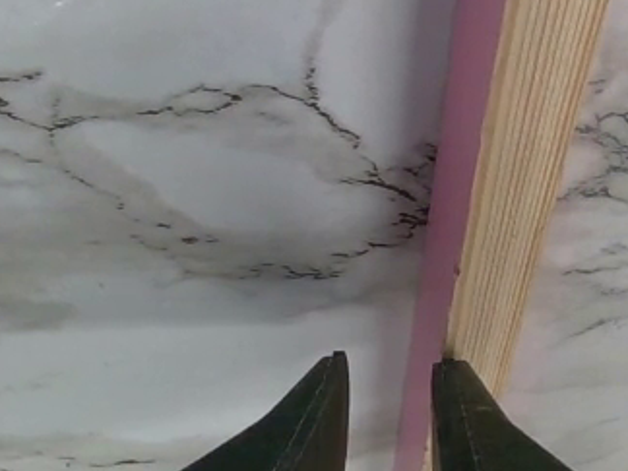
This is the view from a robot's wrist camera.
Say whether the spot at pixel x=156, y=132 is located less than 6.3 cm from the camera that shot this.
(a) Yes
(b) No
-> (b)
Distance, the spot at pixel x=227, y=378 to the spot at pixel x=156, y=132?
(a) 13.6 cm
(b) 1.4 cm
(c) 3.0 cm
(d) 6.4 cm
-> (d)
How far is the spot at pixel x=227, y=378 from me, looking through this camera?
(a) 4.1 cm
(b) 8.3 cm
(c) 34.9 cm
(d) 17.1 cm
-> (d)
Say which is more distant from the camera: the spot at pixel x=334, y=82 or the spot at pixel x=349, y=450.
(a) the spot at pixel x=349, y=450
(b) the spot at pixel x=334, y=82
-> (a)
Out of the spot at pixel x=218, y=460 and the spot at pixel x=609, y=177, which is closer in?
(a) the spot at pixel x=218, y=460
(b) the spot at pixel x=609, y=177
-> (a)
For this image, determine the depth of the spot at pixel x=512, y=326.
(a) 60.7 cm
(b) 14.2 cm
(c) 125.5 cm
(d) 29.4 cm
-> (b)
